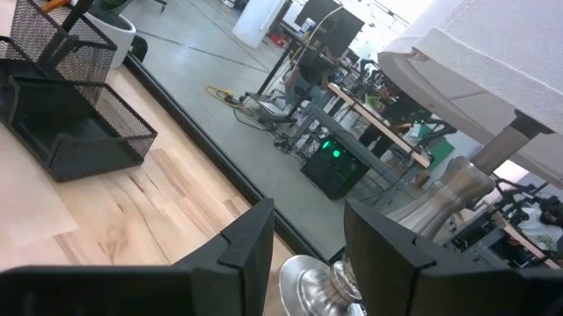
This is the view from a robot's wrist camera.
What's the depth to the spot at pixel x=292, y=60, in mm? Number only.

3187

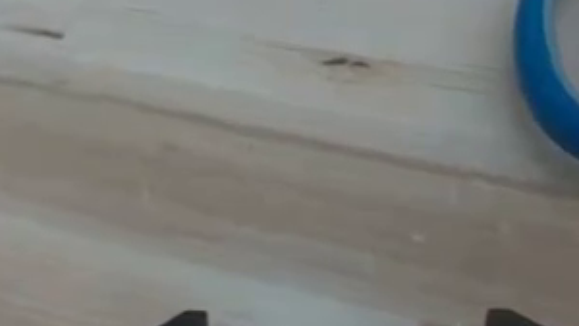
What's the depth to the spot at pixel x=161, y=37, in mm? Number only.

157

